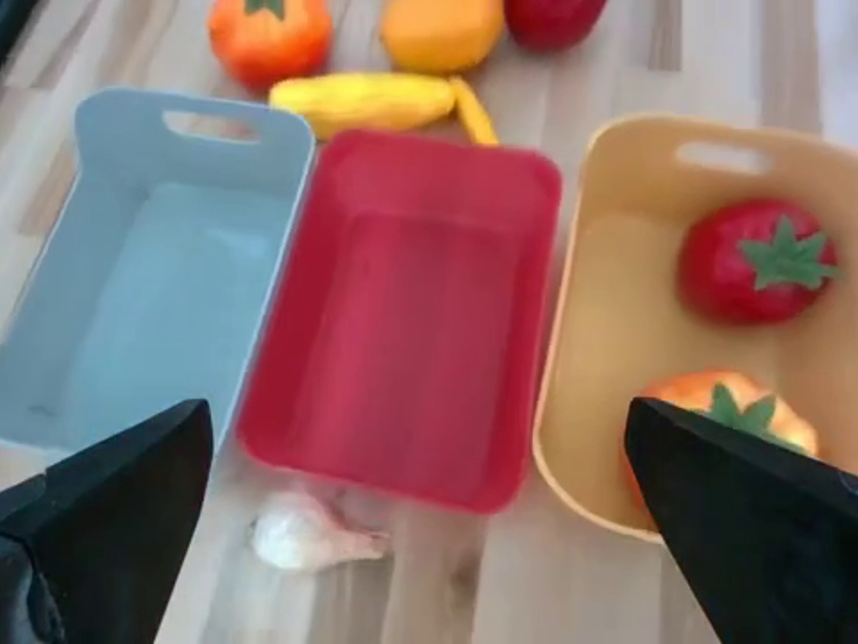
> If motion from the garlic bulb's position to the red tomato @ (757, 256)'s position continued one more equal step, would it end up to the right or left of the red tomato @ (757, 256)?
Right
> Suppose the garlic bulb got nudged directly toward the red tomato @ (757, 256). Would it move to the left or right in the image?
Right
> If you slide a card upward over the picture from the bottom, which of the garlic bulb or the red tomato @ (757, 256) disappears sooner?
The garlic bulb
